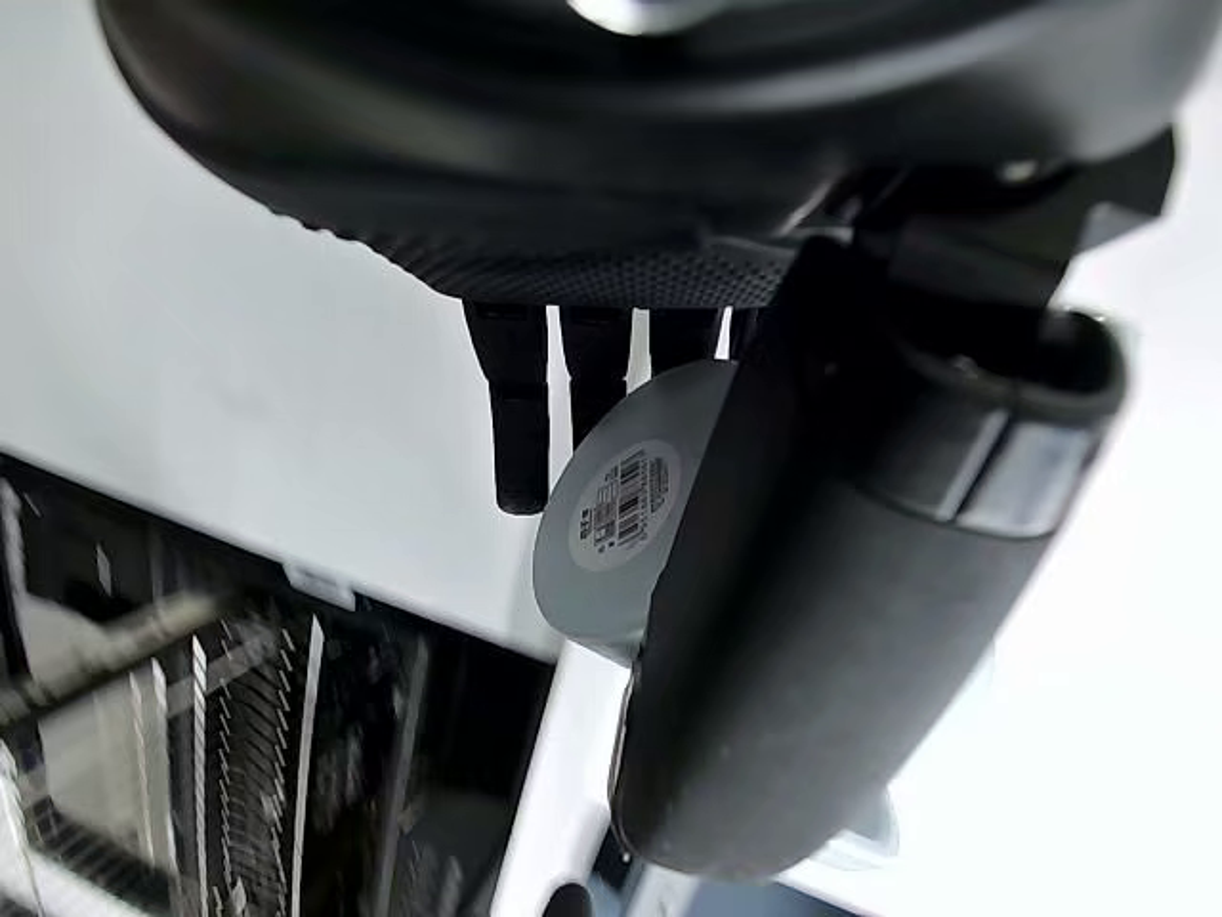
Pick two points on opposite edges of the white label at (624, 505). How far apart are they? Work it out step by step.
Physical span ≈ 2.8 cm
Endpoints: (584, 566), (666, 443)
Span in the image = √((666 - 584)² + (566 - 443)²) = 148 px
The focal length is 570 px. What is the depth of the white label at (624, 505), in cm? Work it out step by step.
Distance = focal length × physical span / span in the image = 570 × 2.8 / 148 = 10.8 cm
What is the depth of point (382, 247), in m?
0.075
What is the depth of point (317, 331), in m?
0.359
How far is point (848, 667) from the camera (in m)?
0.051
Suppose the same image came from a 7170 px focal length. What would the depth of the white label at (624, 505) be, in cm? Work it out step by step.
Distance = focal length × physical span / span in the image = 7170 × 2.8 / 148 = 135.6 cm
